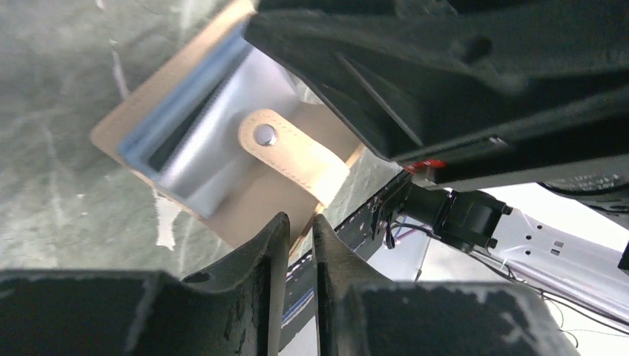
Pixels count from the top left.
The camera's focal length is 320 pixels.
If I'm looking through this camera, how far away is point (257, 239)? No need to be exact. 11 centimeters.
Of point (458, 177) and point (492, 252), which has the smaller depth? Point (458, 177).
How far into the scene is point (412, 23), counting from the camera? No need to be exact. 9 centimeters.
Give me the depth of point (420, 80). No need to be exact. 11 centimeters.
Find which of point (312, 173) and point (407, 84) lies farther from the camera. Point (312, 173).
How far is it from point (412, 23) over to point (312, 173)? No need to be exact. 7 centimeters.
